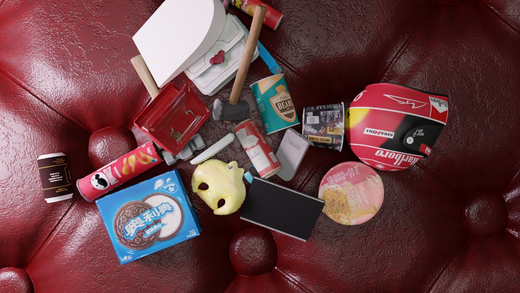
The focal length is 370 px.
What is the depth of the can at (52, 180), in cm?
103.0
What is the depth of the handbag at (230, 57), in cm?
102.3
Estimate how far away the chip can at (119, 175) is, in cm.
103.9
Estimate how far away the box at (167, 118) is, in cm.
98.7
